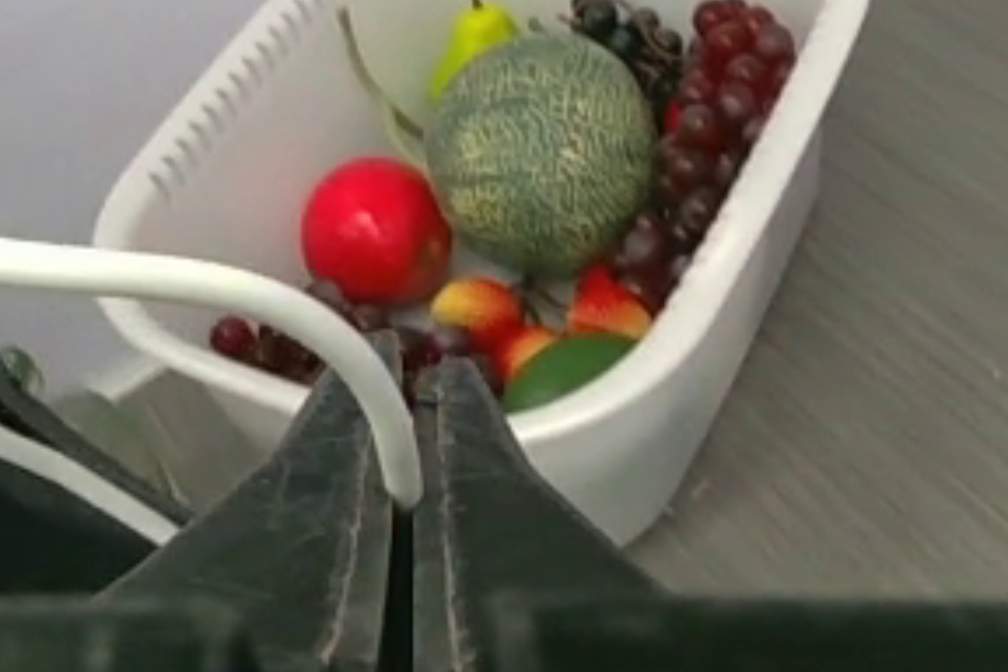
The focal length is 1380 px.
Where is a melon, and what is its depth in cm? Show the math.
Pixel: (540, 134)
Opposite edges: (459, 235), (625, 69)
Span in the image = √((625 − 459)² + (235 − 69)²) = 235 px
Actual span ≈ 11.2 cm
Depth = focal length × actual span / span in the image = 1380 × 11.2 / 235 = 65.8 cm
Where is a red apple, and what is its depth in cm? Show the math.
Pixel: (376, 232)
Opposite edges: (302, 232), (449, 232)
Span in the image = 449 − 302 = 147 px
Actual span ≈ 7.5 cm
Depth = focal length × actual span / span in the image = 1380 × 7.5 / 147 = 70.4 cm
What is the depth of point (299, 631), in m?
0.074
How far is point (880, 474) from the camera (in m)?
0.600
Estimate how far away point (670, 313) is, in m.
0.502
